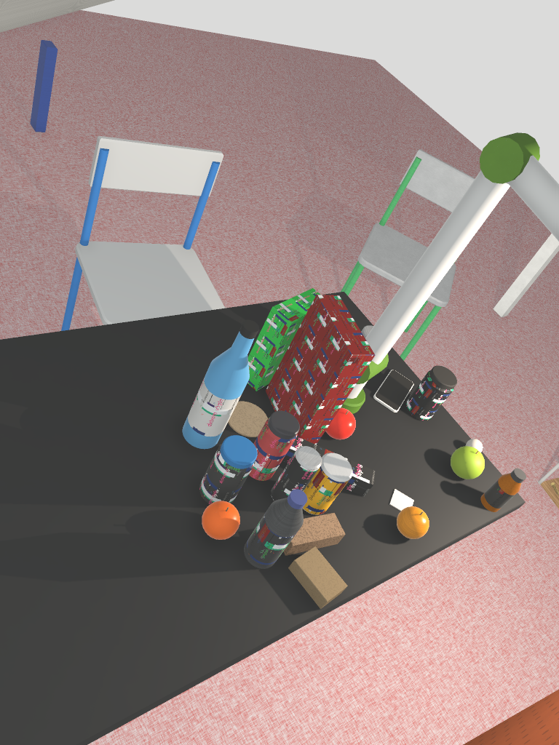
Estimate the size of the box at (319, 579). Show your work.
Real size ≈ 9.0 cm
Edge pixels: (301, 556), (334, 598)
Size in pixels = √((334 − 301)² + (598 − 556)²) = 53 px
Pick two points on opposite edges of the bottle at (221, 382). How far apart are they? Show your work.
Real size ≈ 7.4 cm
Edge pixels: (205, 374), (242, 393)
Size in pixels = √((242 − 205)² + (393 − 374)²) = 42 px
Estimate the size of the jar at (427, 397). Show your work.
Real size ≈ 14.1 cm
Edge pixels: (412, 416), (449, 370)
Size in pixels = √((449 − 412)² + (416 − 370)²) = 59 px
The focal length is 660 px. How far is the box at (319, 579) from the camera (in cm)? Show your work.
Depth = focal length × real size ÷ size in pixels = 660 × 9.0 ÷ 53 = 112.1 cm
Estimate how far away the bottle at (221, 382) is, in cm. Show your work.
Depth = focal length × real size ÷ size in pixels = 660 × 7.4 ÷ 42 = 116.3 cm
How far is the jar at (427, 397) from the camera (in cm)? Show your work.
Depth = focal length × real size ÷ size in pixels = 660 × 14.1 ÷ 59 = 157.7 cm
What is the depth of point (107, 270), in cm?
219.0
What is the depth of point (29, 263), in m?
2.762
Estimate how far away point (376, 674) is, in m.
2.058
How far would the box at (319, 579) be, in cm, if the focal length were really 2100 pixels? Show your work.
Depth = focal length × real size ÷ size in pixels = 2100 × 9.0 ÷ 53 = 356.6 cm
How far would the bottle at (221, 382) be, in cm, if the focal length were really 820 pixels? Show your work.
Depth = focal length × real size ÷ size in pixels = 820 × 7.4 ÷ 42 = 144.5 cm
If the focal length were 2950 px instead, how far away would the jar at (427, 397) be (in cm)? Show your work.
Depth = focal length × real size ÷ size in pixels = 2950 × 14.1 ÷ 59 = 705.0 cm
